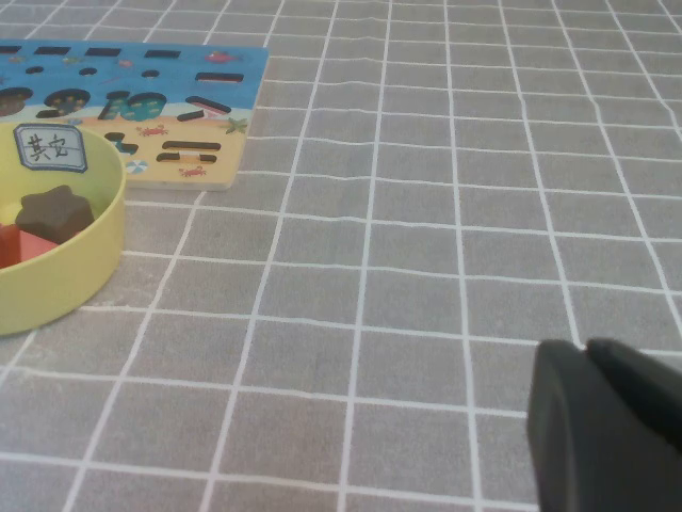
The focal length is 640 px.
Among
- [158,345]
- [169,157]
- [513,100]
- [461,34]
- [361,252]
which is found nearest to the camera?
[158,345]

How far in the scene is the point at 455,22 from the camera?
1.808 feet

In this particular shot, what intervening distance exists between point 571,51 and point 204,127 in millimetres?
293

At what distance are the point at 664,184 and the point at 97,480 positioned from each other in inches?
13.11

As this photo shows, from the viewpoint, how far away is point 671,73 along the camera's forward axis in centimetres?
47.8

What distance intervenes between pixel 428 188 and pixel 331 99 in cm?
12.2

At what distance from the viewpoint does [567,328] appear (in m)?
0.292

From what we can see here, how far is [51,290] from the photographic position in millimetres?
281

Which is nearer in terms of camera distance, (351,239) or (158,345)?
(158,345)

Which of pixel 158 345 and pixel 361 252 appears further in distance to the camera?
pixel 361 252

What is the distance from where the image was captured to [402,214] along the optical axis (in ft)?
1.168

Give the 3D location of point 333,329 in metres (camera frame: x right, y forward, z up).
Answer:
(0.000, 0.294, -0.030)

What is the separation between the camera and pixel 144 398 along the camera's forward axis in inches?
10.51

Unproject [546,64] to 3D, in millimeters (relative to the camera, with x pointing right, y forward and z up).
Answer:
(161, 489, 150)

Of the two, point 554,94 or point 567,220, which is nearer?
point 567,220

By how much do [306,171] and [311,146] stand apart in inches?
1.10

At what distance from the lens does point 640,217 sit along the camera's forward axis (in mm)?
352

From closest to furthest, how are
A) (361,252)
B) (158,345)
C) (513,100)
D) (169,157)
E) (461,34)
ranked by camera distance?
1. (158,345)
2. (361,252)
3. (169,157)
4. (513,100)
5. (461,34)

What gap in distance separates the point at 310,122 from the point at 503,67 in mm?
162

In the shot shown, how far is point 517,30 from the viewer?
538mm

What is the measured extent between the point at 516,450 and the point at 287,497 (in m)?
0.088

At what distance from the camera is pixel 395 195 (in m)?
0.369

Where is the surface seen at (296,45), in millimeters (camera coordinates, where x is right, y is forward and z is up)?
(-29, 523, 176)
